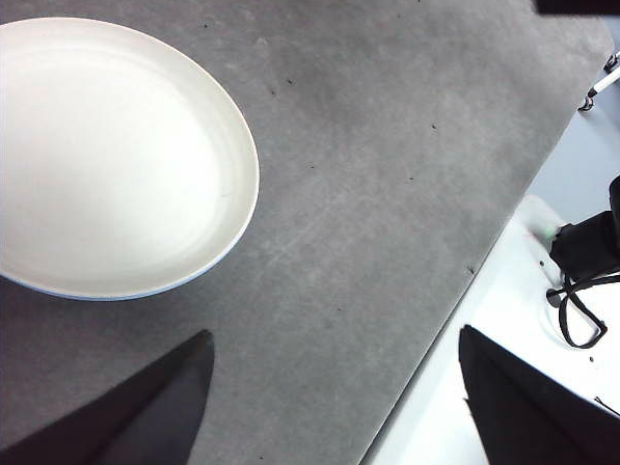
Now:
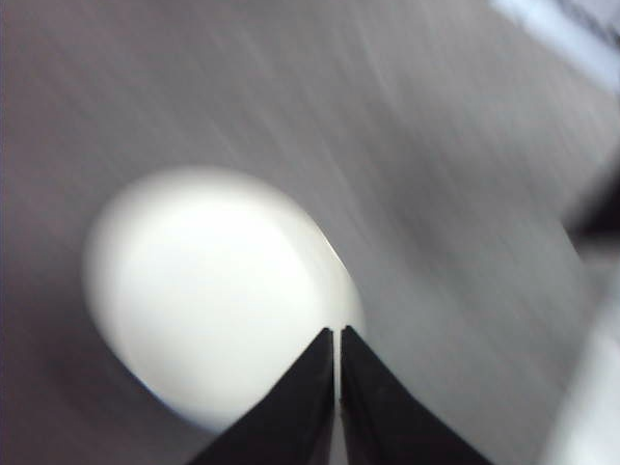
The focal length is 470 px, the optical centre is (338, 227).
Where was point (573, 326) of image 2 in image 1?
[483, 199]
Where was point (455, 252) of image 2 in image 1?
[373, 112]
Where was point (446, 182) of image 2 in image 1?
[369, 28]
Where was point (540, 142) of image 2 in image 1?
out of view
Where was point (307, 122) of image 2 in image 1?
out of view
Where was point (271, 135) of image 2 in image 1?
out of view
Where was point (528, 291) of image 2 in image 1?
[444, 160]
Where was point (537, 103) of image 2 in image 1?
out of view
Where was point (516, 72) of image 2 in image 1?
out of view
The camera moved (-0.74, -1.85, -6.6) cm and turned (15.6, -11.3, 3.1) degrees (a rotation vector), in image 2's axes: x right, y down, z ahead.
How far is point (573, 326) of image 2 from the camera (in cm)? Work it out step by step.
Same point in image 1: (483, 199)
Lens distortion: small
With the camera's turn undone = (483, 199) rotated by (-15.6, 11.3, -3.1) degrees = (599, 321)
Parallax in x = 599 - 573 = 26 px
Pixels from centre = 599 - 338 = 261 px
Depth = (focal length * move right - pixels from centre * move ahead) / parallax = (470 * (-0.74) - 261 * (-6.6)) / 26 = (-347.8 - (-1722.6)) / 26 = 1374.8 / 26 = 52.9 cm
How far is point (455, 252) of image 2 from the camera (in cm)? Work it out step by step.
Same point in image 1: (373, 112)
Lens distortion: small
With the camera's turn undone = (373, 112) rotated by (-15.6, 11.3, -3.1) degrees = (464, 237)
Parallax in y = 237 - 252 = -15 px
Pixels from centre = 237 - 227 = 10 px
Depth = (focal length * move down - pixels from centre * move ahead) / parallax = (470 * (-1.85) - 10 * (-6.6)) / (-15) = (-869.5 - (-66)) / (-15) = -803.5 / (-15) = 53.6 cm
